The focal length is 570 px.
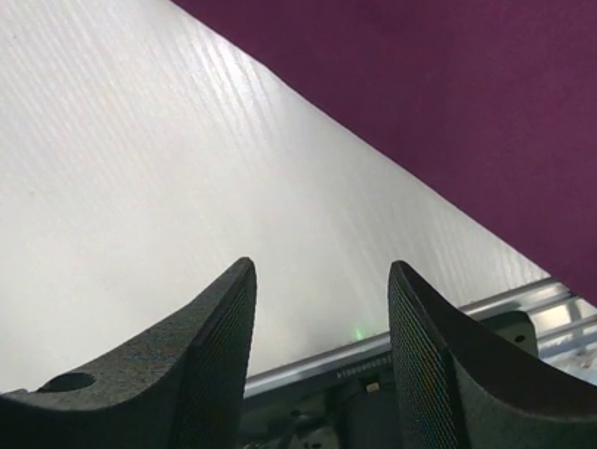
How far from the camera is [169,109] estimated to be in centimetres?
23.0

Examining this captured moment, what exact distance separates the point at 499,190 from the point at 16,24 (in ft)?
0.71

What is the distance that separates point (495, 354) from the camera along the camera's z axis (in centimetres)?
8.6

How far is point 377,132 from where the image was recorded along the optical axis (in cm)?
24.7

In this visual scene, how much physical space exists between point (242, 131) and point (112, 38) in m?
0.06

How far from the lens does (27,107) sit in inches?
8.78

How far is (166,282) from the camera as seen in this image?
28.9 cm

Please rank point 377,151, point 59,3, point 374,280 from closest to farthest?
point 59,3, point 377,151, point 374,280

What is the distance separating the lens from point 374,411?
32.0 cm

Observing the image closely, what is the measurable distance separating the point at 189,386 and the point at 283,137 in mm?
174

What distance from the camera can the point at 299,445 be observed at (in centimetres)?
38.7

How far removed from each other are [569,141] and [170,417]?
24.5cm

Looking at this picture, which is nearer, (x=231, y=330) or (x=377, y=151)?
(x=231, y=330)

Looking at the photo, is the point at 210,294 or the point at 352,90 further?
the point at 352,90

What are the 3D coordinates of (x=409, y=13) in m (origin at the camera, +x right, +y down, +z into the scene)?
(0.043, -0.081, 0.215)

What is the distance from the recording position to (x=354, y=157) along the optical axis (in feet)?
0.83

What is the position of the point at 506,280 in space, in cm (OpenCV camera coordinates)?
(11.7, 3.2, 31.8)

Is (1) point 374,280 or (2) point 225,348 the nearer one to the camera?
(2) point 225,348

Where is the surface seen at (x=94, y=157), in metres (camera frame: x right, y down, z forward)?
(-0.085, -0.028, 0.240)

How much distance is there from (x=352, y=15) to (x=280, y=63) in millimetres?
33

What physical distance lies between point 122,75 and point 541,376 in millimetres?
191

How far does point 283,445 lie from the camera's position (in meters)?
0.38

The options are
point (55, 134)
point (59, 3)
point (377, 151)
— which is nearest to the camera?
point (59, 3)
